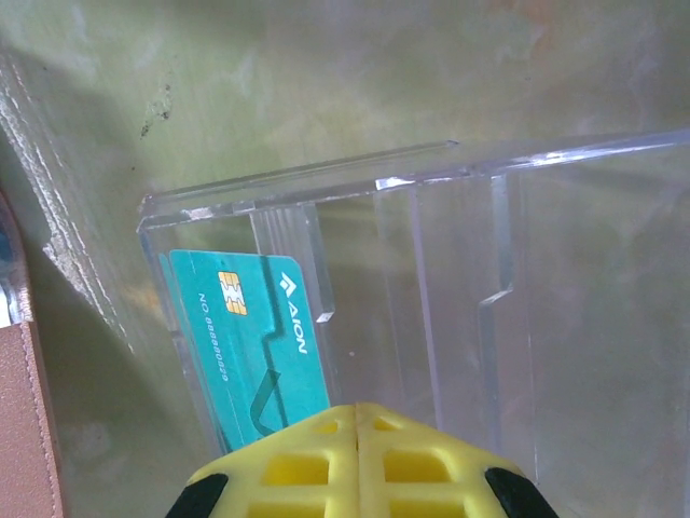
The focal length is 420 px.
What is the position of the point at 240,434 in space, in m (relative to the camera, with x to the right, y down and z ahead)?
(-0.030, 0.050, 0.119)

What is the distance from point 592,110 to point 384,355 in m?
0.10

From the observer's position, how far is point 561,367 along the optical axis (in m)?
0.15

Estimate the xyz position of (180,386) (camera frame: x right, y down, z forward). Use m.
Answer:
(-0.056, 0.042, 0.139)

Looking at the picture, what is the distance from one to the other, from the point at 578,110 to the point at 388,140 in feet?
0.19

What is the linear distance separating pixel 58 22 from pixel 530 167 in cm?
13.8

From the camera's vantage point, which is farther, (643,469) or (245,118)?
(643,469)

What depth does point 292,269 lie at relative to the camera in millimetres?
87

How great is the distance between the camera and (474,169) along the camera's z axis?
13.0 cm

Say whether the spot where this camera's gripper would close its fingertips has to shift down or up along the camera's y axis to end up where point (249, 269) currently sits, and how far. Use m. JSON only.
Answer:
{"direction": "up", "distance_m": 0.034}

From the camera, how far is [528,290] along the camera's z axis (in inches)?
5.46

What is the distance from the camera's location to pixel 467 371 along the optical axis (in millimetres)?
146

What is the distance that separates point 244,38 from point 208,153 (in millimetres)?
33

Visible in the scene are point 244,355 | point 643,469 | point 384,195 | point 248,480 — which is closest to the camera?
point 248,480

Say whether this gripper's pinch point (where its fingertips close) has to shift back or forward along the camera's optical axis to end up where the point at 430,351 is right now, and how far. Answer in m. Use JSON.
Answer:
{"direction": "forward", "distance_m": 0.050}

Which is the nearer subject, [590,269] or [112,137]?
[112,137]

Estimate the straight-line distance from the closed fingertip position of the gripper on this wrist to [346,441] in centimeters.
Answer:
2.1

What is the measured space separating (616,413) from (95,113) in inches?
7.86

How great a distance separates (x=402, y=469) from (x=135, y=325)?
0.10 m

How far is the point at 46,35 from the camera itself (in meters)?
0.11

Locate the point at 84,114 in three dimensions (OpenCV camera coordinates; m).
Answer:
(-0.073, -0.040, 0.115)

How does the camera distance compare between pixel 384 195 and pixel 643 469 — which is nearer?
pixel 384 195

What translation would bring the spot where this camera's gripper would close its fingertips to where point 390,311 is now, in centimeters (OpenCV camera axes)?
(1.2, -2.0, 4.4)

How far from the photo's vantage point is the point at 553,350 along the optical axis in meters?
0.14

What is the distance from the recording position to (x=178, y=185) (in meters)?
0.12

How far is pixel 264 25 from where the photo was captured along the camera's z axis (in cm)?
11.3

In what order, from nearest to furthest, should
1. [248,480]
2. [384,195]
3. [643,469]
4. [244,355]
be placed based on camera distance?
[248,480] < [244,355] < [384,195] < [643,469]
